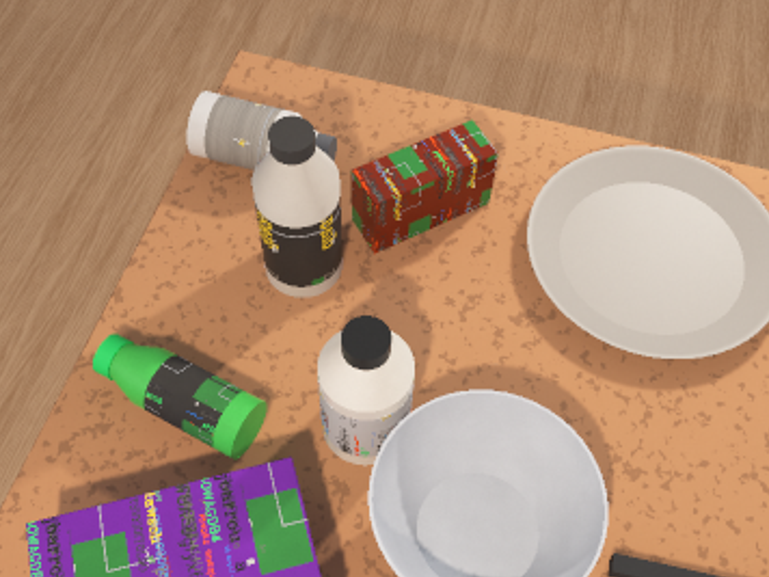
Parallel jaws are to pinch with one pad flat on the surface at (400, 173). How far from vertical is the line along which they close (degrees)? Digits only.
0
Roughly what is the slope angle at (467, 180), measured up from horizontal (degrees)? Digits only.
90
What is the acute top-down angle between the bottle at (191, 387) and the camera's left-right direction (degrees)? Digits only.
29
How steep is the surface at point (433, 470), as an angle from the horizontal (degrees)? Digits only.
58
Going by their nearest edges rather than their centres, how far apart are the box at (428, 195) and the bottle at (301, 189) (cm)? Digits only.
2
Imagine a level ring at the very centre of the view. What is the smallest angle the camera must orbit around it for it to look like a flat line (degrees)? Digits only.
58
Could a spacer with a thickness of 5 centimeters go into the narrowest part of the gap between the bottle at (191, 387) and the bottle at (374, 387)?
No.
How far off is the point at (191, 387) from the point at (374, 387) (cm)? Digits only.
14
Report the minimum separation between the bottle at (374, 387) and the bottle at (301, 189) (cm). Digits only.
8
